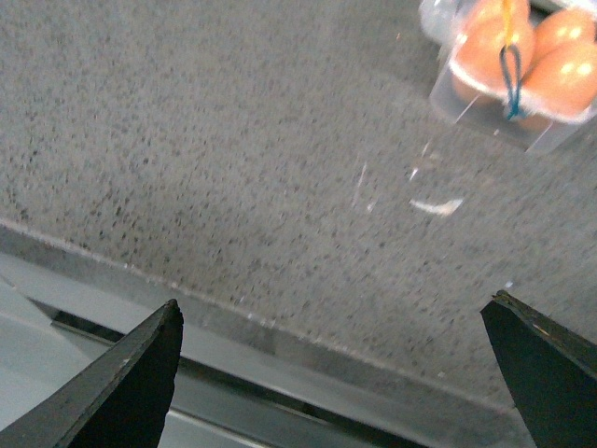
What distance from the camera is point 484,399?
0.16 metres

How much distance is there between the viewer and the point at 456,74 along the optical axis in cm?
23.8

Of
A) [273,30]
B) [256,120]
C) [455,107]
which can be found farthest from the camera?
[273,30]

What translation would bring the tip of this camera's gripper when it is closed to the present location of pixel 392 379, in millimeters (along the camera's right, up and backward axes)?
(33, -44, -61)

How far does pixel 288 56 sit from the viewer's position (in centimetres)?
26.2

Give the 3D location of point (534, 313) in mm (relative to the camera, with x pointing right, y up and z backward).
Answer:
(57, -20, -89)

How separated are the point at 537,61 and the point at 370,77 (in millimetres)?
112

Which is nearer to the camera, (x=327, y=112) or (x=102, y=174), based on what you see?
(x=102, y=174)

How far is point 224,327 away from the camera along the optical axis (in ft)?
0.56

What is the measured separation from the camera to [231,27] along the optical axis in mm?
269

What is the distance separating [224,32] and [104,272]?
7.45 inches

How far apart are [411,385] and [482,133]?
18.3 cm

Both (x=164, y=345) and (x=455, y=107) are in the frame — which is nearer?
(x=164, y=345)

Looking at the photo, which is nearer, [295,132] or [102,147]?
[102,147]

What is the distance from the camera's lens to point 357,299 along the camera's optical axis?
6.75 inches

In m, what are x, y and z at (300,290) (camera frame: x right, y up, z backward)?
(0.001, -0.028, -0.169)

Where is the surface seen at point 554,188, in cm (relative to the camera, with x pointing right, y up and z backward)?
(16.8, 2.7, -24.1)

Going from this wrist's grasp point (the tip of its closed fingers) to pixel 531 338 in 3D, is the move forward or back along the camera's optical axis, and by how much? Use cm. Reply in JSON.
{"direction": "back", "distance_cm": 1.9}

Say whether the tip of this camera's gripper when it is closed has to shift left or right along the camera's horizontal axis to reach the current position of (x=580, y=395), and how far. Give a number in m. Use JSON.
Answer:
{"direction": "right", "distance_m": 0.044}

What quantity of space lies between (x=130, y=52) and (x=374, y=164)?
168mm

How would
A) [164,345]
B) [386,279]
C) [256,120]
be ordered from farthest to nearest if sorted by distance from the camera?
[256,120], [386,279], [164,345]

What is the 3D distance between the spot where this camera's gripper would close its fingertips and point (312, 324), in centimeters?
6.3

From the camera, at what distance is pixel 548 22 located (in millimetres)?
253

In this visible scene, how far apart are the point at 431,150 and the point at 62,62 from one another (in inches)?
9.08

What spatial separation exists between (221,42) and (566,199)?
25.2 cm

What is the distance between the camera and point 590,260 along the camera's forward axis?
211 mm

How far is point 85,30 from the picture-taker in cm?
23.7
